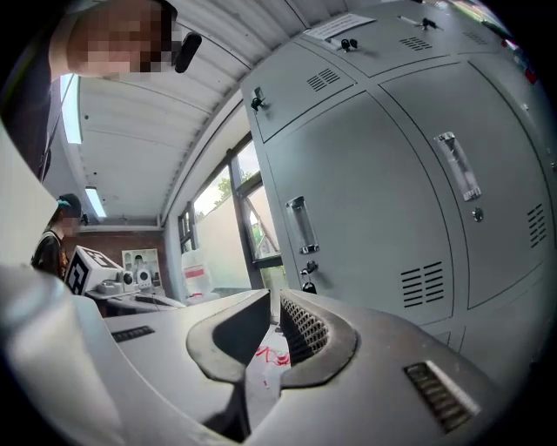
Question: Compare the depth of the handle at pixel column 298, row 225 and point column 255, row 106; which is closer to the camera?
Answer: handle at pixel column 298, row 225

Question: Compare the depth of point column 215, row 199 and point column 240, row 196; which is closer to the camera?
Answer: point column 240, row 196

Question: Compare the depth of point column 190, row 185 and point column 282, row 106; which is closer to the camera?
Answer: point column 282, row 106

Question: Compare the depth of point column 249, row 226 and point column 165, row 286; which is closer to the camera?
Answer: point column 249, row 226

